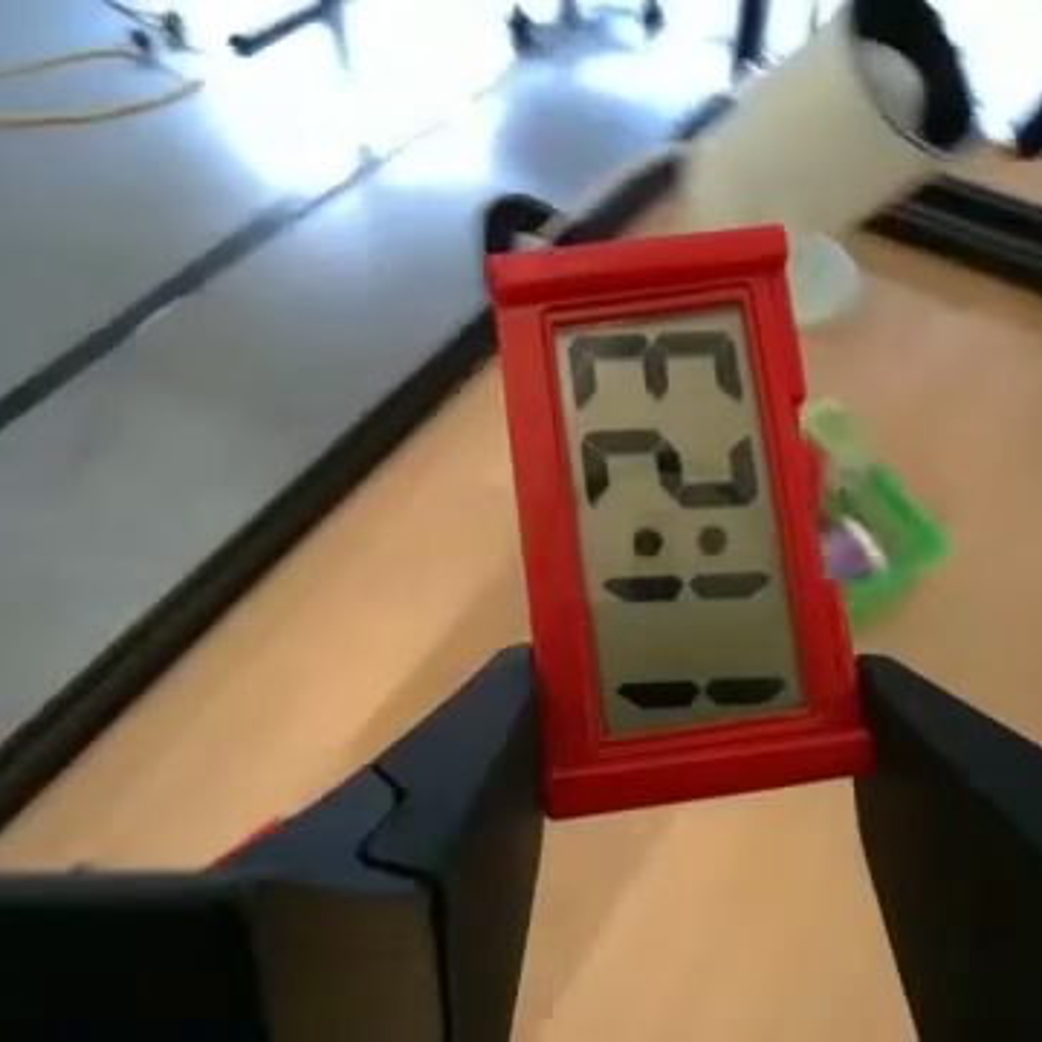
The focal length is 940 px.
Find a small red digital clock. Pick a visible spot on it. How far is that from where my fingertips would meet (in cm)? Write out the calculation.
Where the fingertips would meet: pixel (694, 694), depth ≈ 11.0 cm
Small red digital clock: pixel (670, 519), depth ≈ 9.9 cm
Forward = object depth - fingertip depth = 9.9 - 11.0 = -1.1 cm
Right of the fingertips ≈ -0.4 cm
Down from the fingertips ≈ -2.0 cm
Straight-line distance = sqrt(forward^2 + right^2 + down^2) = sqrt((-1.1)^2 + (-0.4)^2 + (-2.0)^2) = 2.3 cm
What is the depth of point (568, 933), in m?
0.38
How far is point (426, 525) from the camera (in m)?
0.51
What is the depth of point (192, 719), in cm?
43.7
